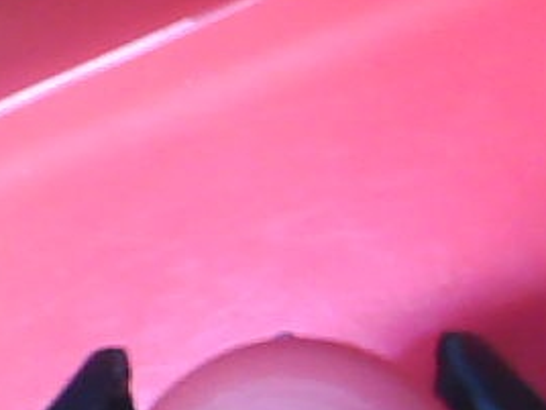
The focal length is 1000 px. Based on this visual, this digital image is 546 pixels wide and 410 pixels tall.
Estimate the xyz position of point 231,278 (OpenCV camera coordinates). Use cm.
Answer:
(-0.8, 1.4, 19.7)

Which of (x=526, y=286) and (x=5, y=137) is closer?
(x=526, y=286)

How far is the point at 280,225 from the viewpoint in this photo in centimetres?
19.7

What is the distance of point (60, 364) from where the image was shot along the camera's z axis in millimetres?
204

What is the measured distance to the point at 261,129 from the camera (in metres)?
0.202

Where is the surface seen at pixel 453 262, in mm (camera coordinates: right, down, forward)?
(33, 10, 186)

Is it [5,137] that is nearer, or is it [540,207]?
[540,207]

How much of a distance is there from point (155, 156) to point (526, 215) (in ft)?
0.247

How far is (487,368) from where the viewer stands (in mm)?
103

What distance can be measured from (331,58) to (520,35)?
3.7 centimetres

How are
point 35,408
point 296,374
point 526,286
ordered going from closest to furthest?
point 296,374, point 526,286, point 35,408

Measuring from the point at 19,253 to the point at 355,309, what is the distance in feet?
0.239

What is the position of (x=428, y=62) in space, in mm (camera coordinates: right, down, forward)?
(31, -28, 195)

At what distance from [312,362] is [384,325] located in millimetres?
97

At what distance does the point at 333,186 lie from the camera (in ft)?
0.642

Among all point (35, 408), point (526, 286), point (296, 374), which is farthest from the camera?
point (35, 408)

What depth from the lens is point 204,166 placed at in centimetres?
20.4

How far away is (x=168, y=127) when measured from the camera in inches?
8.18

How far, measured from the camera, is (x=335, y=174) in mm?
196

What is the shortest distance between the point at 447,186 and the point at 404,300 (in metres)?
0.023

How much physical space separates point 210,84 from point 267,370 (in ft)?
0.402

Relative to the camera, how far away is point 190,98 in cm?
20.8
